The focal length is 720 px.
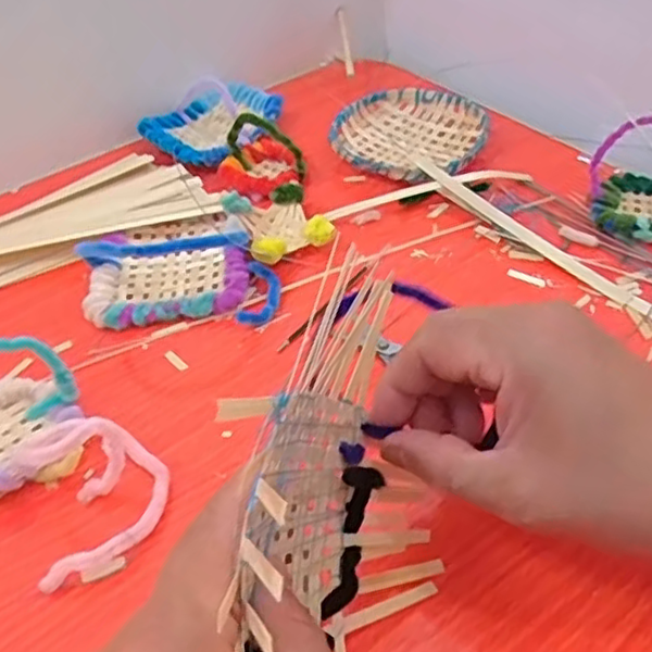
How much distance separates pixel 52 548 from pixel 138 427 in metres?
0.068

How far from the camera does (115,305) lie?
41.8 centimetres

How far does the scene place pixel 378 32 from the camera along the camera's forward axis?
652 mm

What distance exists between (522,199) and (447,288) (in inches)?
4.05

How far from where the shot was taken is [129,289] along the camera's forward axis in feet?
1.424

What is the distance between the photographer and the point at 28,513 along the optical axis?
332 mm

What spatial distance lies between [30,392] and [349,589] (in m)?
0.201

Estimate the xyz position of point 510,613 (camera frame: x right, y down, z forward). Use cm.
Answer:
(7.2, 11.1, 27.7)

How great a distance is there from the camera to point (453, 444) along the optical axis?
253 millimetres

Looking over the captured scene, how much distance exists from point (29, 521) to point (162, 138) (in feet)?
1.000

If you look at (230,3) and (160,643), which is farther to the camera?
(230,3)

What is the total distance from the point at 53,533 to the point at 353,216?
0.256 meters

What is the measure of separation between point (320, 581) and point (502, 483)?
0.249 ft

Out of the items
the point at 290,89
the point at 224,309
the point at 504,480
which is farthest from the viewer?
the point at 290,89

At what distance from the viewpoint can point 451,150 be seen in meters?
0.519

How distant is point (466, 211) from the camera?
46.0 cm

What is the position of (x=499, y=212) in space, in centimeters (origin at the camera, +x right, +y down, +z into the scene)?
(10.7, -7.0, 43.7)

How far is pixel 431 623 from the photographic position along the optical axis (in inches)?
10.94

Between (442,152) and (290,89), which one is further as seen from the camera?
(290,89)

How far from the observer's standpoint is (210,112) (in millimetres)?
580

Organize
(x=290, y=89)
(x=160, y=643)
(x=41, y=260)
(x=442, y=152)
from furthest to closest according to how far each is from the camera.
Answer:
1. (x=290, y=89)
2. (x=442, y=152)
3. (x=41, y=260)
4. (x=160, y=643)

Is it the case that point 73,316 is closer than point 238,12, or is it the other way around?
point 73,316

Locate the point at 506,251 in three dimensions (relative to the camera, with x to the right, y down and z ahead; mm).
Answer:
(110, -45, 431)
